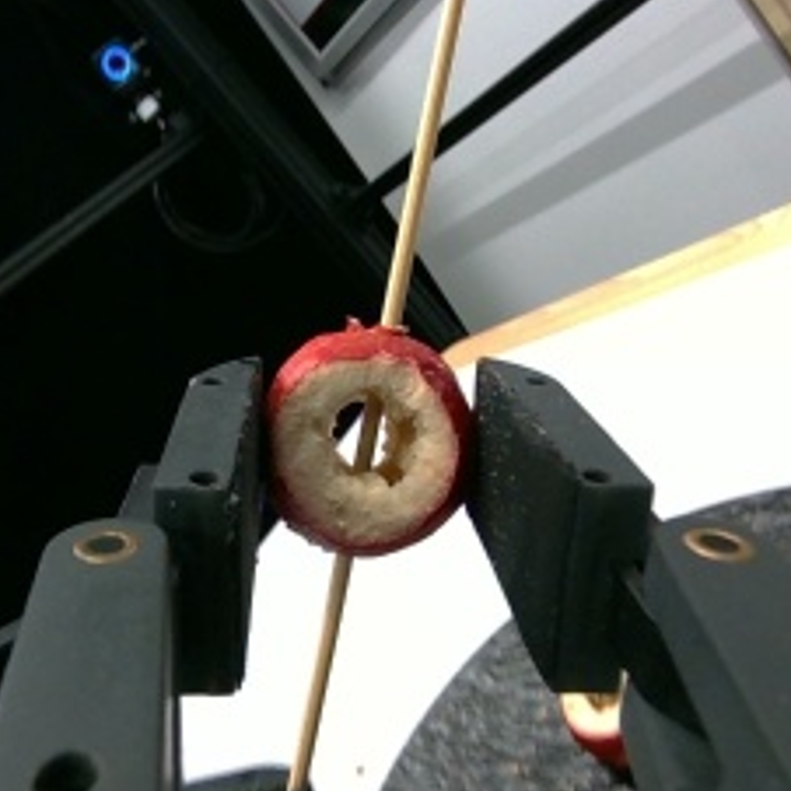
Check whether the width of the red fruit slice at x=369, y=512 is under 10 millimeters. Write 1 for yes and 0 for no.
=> 0
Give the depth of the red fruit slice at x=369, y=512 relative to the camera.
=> about 97 millimeters
